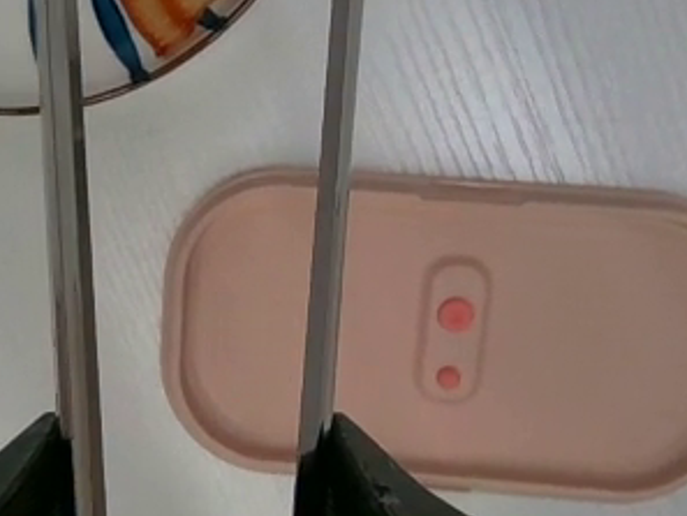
Let me know the depth of point (26, 52). (in cm) Answer in a sentence. As far as I can tell, point (26, 52) is 27.8 centimeters from the camera.
Depth of point (473, 505) from the viewer? (in cm) Answer in a sentence. The estimated depth of point (473, 505) from the camera is 31.6 centimeters.
How far off is point (179, 8) from whoever took this picture? (in cm) Answer in a sentence. Seen from the camera, point (179, 8) lies at a depth of 27.1 centimeters.
how far point (570, 408) from point (412, 19)
(in cm) Answer in a sentence. Going straight from point (570, 408) to point (412, 19) covers 13.5 centimeters.
